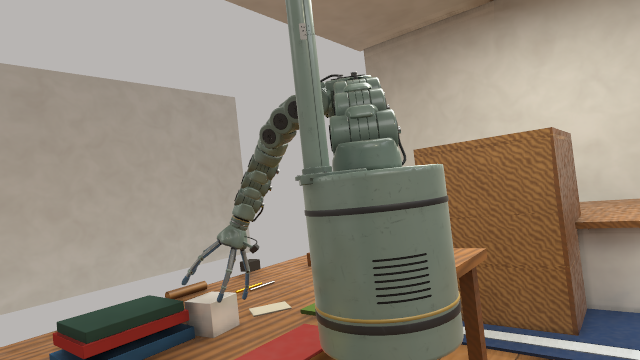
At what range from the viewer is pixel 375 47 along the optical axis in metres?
6.394

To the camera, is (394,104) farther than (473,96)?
Yes

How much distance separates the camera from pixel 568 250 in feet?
8.630

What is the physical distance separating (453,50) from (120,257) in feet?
20.397

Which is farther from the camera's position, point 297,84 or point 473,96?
point 473,96

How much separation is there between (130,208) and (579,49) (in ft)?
23.056

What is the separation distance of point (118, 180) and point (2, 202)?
1.597 meters

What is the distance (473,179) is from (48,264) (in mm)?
5990

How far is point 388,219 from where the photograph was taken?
0.664 meters

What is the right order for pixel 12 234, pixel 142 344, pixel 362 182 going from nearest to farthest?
pixel 362 182 → pixel 142 344 → pixel 12 234

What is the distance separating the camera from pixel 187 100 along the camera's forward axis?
25.629ft

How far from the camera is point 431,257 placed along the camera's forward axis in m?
0.681

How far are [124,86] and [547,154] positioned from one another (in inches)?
263.95

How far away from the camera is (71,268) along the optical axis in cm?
593.9

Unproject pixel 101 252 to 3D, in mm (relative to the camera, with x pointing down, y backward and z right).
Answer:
(1175, -6290, -3541)

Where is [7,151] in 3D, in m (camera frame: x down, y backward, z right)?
(-0.402, -5.480, -4.413)

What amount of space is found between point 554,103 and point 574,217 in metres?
2.389

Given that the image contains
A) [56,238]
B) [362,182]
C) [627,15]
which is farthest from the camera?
[56,238]

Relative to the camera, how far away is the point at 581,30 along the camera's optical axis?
4634 millimetres

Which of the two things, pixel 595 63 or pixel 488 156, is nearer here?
pixel 488 156

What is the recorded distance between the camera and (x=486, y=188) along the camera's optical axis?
9.568ft

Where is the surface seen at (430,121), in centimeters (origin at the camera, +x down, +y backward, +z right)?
(-88.4, -586.5, 167.0)

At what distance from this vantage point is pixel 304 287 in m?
1.584
